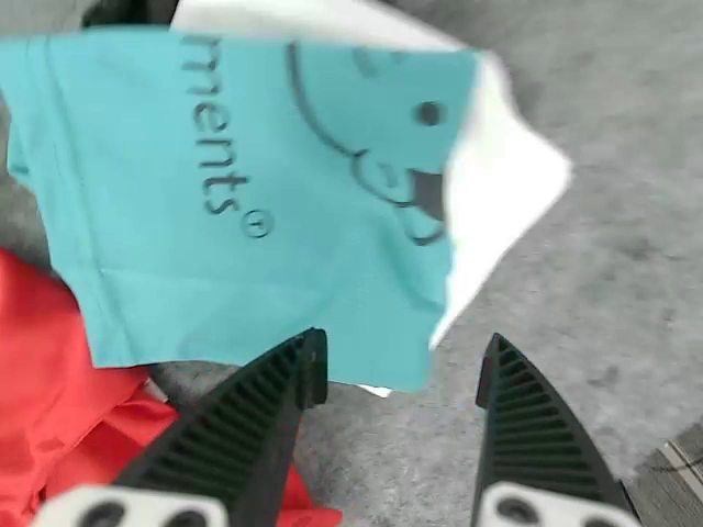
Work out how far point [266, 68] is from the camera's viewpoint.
about 0.174 meters

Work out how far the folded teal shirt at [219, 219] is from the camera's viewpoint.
about 0.199 meters

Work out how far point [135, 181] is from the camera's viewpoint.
about 0.190 meters

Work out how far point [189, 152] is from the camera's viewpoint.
about 0.189 meters

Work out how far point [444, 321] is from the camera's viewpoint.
about 0.228 meters

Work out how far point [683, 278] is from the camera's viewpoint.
about 0.255 meters

